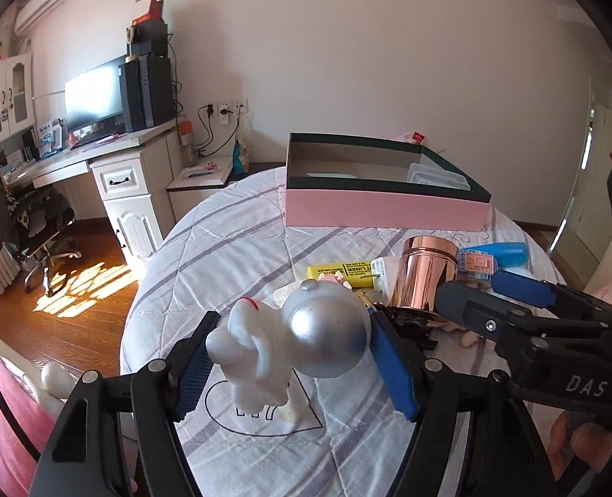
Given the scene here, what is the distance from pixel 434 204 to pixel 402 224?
0.162 ft

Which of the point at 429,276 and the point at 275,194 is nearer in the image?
the point at 429,276

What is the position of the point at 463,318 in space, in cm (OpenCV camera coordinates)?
(7.5, 3.3, 9.8)

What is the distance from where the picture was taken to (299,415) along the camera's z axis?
0.399 ft

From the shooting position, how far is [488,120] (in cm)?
127.6

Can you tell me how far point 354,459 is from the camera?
100mm

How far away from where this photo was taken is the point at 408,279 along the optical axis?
159 mm

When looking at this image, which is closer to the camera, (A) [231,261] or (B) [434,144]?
(A) [231,261]

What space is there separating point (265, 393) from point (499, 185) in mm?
2317

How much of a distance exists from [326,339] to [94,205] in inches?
87.15

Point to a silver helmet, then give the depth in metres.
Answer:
[299,344], 0.093 metres

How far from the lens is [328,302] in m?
0.099

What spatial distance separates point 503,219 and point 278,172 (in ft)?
1.357

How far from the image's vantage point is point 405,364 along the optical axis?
7.4 cm

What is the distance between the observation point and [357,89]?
1196 mm

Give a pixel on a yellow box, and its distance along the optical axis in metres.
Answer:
(359, 276), 0.210 metres

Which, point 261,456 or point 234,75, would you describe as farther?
point 234,75

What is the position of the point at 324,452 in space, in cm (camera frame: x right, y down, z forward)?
(1.2, 11.2, 10.4)

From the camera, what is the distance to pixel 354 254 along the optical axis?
250mm
